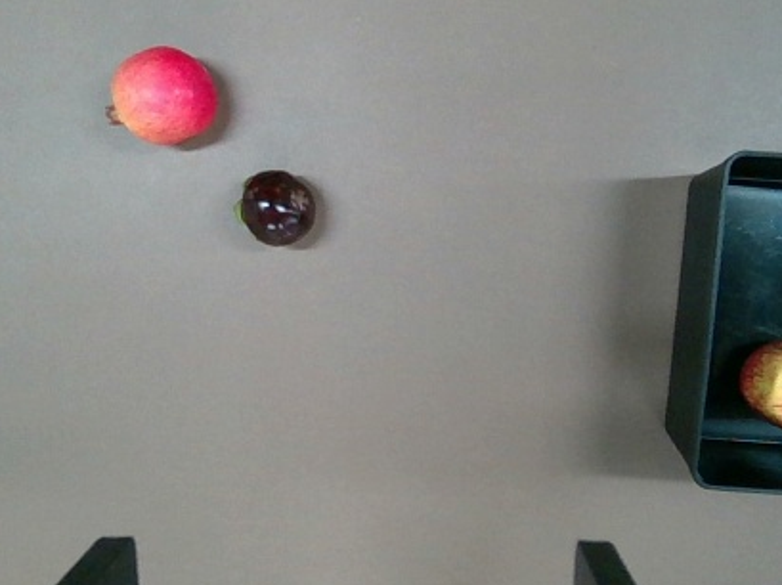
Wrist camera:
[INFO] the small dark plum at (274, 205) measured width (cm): 6.3
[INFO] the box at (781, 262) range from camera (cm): 61.3
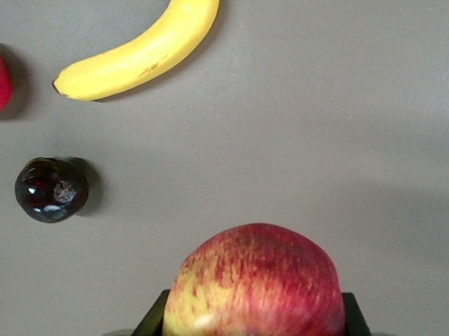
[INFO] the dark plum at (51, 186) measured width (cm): 6.1
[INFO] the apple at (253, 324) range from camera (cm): 11.6
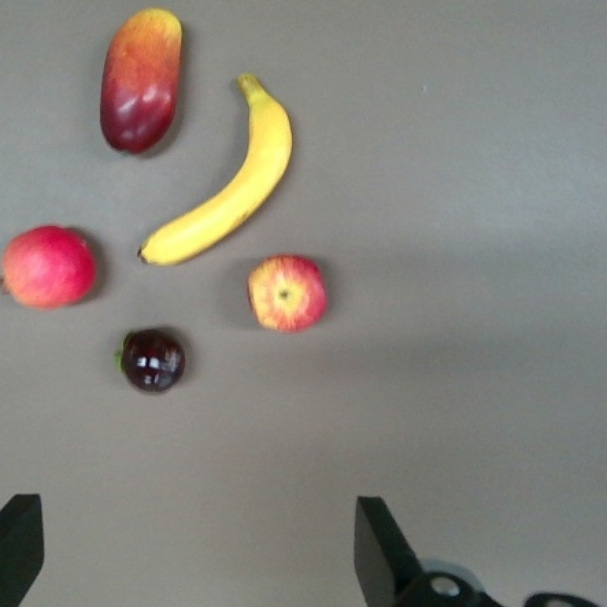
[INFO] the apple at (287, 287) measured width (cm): 6.5
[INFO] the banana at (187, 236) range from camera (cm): 47.3
